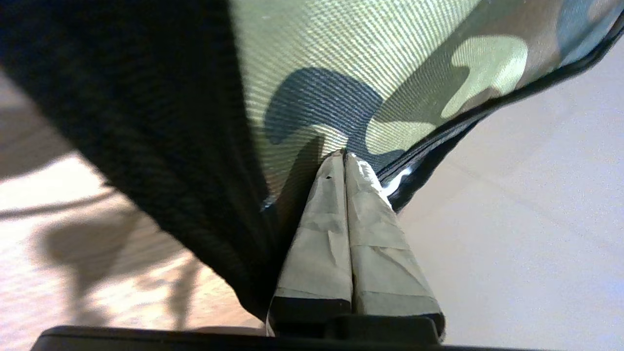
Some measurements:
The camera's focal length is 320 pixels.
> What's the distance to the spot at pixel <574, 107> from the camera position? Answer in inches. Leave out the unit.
22.3
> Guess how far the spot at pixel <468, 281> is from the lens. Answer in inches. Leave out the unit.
29.3
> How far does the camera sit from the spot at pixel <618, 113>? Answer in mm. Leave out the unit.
526
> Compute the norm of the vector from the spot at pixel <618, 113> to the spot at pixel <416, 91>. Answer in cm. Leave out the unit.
59.3
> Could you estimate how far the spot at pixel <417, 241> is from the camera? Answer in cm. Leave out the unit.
84.2
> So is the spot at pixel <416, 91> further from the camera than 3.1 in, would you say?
yep
